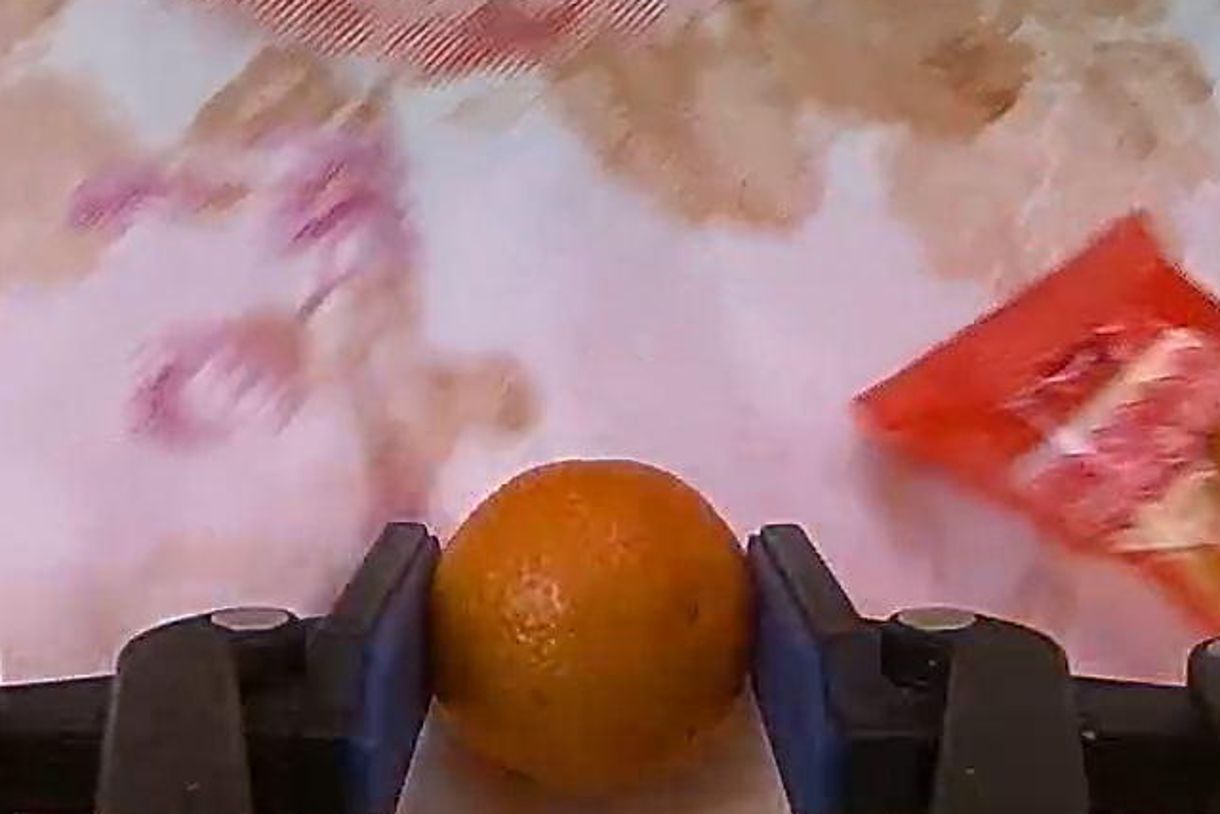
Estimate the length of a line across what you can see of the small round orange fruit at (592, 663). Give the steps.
Physical size ≈ 3.3 cm
Opposite edges: (592, 460), (592, 799)
Size in pixels = 799 - 460 = 339 px
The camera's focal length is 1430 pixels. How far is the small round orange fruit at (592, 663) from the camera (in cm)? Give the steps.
Distance = focal length * physical size / size in pixels = 1430 * 3.3 / 339 = 13.9 cm
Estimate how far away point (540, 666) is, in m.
0.126
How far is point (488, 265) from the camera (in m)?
0.205
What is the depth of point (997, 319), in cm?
20.1
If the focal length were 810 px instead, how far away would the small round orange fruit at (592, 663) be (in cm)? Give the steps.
Distance = focal length * physical size / size in pixels = 810 * 3.3 / 339 = 7.9 cm
